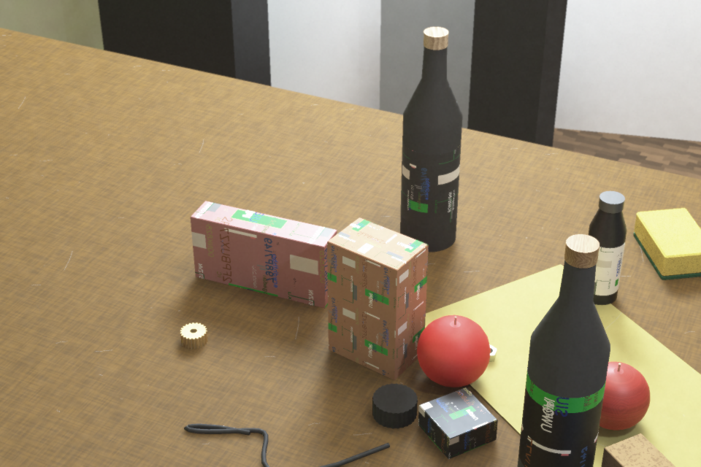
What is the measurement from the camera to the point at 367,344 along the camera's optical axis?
1408 mm

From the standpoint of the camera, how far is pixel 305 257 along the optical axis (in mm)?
1493

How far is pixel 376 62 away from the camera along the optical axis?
3.78m

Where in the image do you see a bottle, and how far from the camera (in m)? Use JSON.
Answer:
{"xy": [567, 369], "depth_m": 1.135}

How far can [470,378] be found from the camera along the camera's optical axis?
1363 mm

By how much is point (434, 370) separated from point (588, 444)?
0.22 meters

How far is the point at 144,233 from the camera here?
1666mm

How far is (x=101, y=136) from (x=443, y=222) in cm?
60.0

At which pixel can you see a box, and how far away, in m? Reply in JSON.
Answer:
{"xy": [261, 252], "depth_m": 1.516}

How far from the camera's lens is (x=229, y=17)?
10.642 ft

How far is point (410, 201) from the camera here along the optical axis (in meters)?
1.60

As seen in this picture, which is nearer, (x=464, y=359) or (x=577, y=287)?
(x=577, y=287)

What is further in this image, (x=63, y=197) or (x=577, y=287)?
(x=63, y=197)

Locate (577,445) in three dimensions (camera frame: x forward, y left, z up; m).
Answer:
(1.189, -0.222, -0.207)

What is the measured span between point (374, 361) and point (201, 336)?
21.0 centimetres

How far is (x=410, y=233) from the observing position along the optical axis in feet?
5.33

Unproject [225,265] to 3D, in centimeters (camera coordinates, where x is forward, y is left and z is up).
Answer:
(154.9, 15.8, -4.0)

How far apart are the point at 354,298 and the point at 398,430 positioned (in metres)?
0.16

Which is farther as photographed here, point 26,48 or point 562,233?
point 26,48
